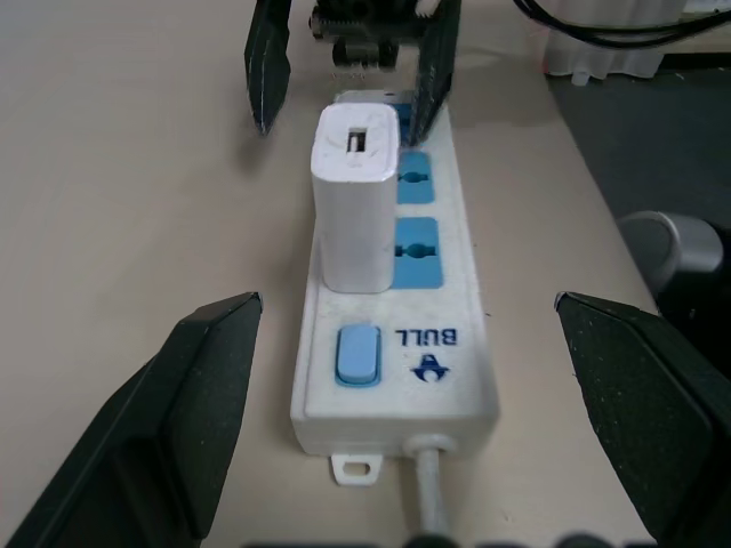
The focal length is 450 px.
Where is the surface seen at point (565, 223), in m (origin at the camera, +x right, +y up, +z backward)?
(0.098, 0.026, -0.220)

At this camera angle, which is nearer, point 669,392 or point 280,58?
point 669,392

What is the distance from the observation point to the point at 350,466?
139 mm

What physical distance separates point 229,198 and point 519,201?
0.473 ft

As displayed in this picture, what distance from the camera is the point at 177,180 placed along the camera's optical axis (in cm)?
22.6

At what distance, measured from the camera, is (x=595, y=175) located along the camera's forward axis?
0.845ft

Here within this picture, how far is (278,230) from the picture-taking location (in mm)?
207

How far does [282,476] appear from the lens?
13.9 centimetres

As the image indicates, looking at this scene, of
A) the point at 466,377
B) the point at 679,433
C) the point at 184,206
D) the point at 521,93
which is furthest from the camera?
the point at 521,93

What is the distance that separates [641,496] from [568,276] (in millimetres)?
140

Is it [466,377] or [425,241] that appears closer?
[466,377]

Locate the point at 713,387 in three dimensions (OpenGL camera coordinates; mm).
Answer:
(49, -16, -62)

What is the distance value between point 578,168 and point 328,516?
0.217m

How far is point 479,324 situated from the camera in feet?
0.456

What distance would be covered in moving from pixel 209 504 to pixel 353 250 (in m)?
0.079

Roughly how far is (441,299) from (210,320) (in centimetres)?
8.4

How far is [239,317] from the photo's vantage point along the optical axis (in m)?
0.087

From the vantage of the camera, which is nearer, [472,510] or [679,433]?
[679,433]

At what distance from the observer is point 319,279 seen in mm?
149

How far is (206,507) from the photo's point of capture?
0.069 m

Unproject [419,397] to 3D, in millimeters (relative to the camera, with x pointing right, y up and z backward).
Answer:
(15, -33, -123)

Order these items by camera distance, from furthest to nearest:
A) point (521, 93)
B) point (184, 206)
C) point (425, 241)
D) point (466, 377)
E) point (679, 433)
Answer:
point (521, 93), point (184, 206), point (425, 241), point (466, 377), point (679, 433)

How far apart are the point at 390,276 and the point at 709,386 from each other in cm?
9.3
